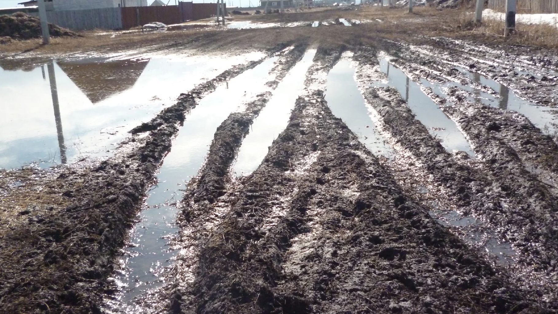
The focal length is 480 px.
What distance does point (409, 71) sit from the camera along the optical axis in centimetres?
1344

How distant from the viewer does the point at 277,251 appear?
4.22 m

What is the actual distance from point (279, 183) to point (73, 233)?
235 centimetres

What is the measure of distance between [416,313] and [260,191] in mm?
2600

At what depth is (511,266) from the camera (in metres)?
3.96

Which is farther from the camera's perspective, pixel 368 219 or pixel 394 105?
pixel 394 105

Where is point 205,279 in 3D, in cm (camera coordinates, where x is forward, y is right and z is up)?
(388, -60, -100)

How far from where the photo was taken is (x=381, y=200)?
203 inches

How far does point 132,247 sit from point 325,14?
54557 millimetres

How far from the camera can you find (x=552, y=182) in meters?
5.42

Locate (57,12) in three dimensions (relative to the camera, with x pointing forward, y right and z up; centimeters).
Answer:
(4223, -1969, 1286)

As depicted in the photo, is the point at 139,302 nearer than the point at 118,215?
Yes

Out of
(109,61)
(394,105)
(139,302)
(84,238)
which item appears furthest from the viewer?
(109,61)

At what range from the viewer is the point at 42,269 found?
406 centimetres

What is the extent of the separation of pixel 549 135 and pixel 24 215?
7051 millimetres

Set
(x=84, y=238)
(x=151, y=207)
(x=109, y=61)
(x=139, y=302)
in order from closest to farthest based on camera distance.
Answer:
(x=139, y=302) < (x=84, y=238) < (x=151, y=207) < (x=109, y=61)

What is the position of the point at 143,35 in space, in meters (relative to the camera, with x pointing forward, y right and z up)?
(32.98, -9.36, 8.38)

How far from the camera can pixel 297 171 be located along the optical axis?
20.5ft

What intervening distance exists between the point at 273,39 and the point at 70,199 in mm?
20069

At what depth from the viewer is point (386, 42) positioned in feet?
66.1

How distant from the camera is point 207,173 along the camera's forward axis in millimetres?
6405

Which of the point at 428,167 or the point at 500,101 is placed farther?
the point at 500,101

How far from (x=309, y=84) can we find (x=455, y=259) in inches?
340
